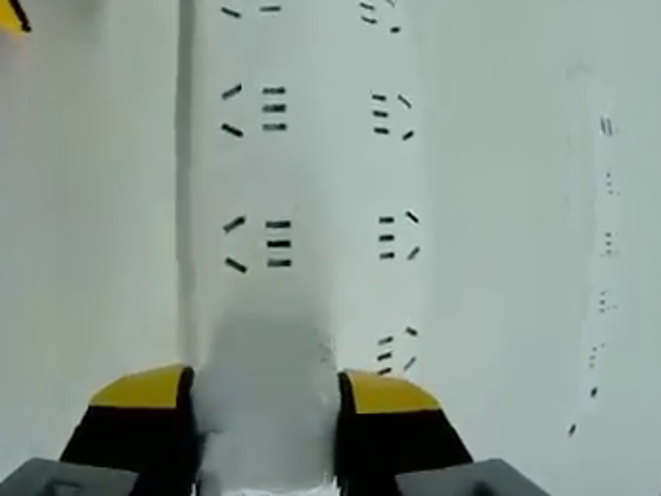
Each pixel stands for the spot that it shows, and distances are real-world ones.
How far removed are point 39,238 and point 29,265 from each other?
0.039ft

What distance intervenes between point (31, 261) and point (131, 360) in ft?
0.189

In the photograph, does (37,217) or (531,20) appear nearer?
(37,217)

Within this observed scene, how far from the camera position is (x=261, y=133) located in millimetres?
136

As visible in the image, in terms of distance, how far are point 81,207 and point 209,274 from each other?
0.058 meters

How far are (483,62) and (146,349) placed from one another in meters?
0.224

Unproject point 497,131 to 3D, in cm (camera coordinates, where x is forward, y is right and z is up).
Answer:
(20.6, 9.4, 6.1)

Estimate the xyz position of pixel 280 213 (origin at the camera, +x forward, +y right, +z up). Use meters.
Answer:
(0.139, -0.017, 0.012)

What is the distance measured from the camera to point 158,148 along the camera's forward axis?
0.477ft

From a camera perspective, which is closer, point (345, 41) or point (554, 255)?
point (345, 41)

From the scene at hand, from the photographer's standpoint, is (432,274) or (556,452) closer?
(432,274)

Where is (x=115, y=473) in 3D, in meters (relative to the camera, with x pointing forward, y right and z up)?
(0.058, -0.036, -0.043)

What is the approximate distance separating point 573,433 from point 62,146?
39.6cm

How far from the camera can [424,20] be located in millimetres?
186

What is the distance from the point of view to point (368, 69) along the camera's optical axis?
14.7cm

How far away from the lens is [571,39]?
23.8 centimetres

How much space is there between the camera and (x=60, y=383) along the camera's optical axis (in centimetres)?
13.7

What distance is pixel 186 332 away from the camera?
156 mm

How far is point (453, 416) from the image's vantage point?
21.0 centimetres

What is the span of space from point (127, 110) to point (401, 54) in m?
0.117

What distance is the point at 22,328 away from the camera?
129 millimetres

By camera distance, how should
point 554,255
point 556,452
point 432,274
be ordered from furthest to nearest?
point 556,452 > point 554,255 > point 432,274

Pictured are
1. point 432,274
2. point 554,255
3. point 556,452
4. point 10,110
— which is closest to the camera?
point 10,110
